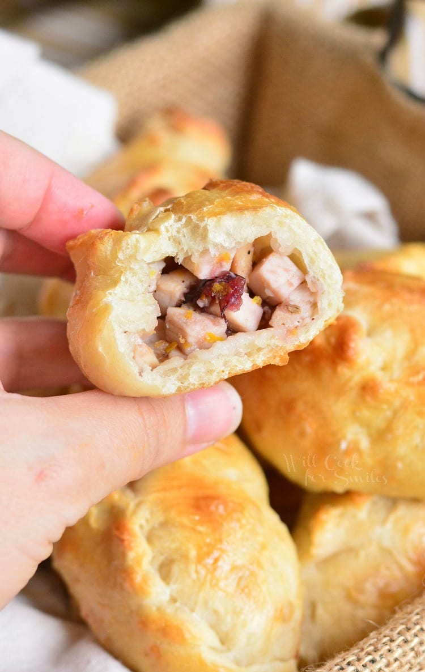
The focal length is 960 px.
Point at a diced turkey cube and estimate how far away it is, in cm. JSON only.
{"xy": [194, 329], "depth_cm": 23.6}
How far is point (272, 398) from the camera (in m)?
0.279
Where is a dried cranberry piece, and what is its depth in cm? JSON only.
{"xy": [222, 292], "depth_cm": 23.8}
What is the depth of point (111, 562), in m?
0.257
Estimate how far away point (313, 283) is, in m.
0.238
